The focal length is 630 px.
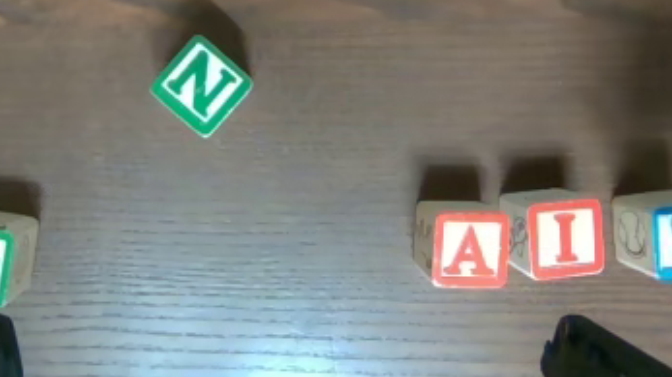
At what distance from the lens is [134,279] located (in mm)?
271

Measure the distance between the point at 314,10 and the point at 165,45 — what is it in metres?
0.066

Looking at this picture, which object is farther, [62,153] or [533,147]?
[533,147]

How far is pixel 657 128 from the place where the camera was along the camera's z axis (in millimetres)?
294

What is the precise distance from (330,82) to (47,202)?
0.132m

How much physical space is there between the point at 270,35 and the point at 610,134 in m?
0.158

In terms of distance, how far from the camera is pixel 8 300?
0.791 ft

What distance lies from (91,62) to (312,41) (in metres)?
0.095

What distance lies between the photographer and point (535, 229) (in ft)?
0.854

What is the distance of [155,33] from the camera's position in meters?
0.258

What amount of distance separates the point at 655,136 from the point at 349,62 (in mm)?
143

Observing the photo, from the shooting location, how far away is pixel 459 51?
10.91 inches

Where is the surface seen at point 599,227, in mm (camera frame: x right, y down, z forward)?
(104, 15, 264)

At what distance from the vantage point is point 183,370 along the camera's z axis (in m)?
0.280

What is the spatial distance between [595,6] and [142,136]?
20.7cm

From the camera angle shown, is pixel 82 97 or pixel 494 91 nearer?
pixel 82 97

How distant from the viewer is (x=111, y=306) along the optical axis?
0.272 metres

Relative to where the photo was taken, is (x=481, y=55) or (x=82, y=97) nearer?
(x=82, y=97)

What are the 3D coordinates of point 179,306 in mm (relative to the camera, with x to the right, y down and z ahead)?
(-69, 51, 276)

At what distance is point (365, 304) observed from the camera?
0.287 metres

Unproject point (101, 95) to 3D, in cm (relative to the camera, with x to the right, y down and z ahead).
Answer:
(-10.0, -4.0, 25.9)
